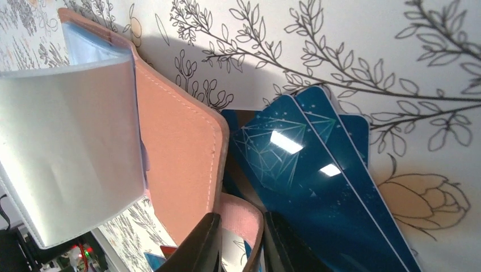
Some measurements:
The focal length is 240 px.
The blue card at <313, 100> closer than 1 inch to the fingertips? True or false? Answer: False
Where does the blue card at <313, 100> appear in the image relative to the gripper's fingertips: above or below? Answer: Above
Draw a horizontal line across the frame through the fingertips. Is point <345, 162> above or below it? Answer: Above
